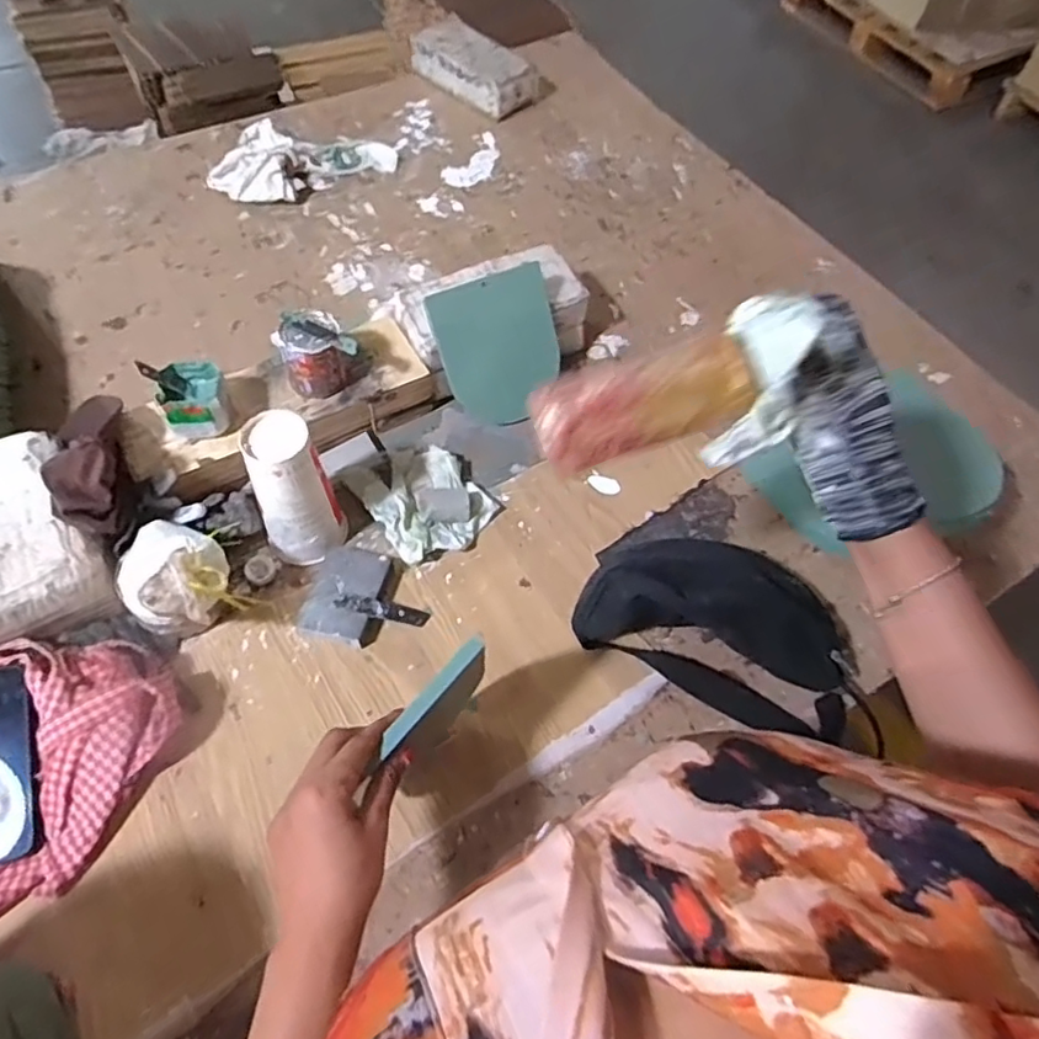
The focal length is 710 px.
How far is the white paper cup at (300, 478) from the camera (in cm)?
71.8
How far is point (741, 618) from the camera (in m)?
0.645
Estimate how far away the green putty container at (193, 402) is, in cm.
75.3
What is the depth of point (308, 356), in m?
0.759
